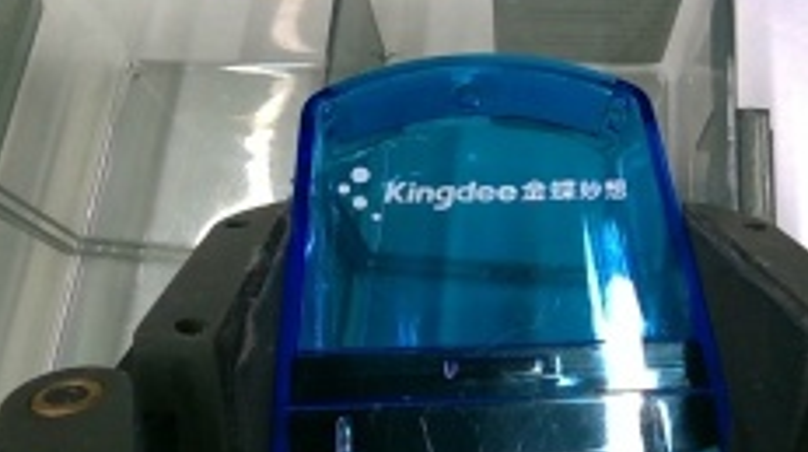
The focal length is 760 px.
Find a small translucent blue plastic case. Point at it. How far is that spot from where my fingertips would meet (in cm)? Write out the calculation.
Where the fingertips would meet: pixel (504, 276), depth ≈ 11.2 cm
Small translucent blue plastic case: pixel (501, 376), depth ≈ 8.8 cm
Forward = object depth - fingertip depth = 8.8 - 11.2 = -2.4 cm
Right of the fingertips ≈ -0.2 cm
Down from the fingertips ≈ 1.1 cm
Distance = sqrt(forward^2 + right^2 + down^2) = sqrt((-2.4)^2 + (-0.2)^2 + 1.1^2) = 2.6 cm
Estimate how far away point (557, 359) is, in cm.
8.9
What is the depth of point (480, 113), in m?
0.102
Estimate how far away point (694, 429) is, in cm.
8.7
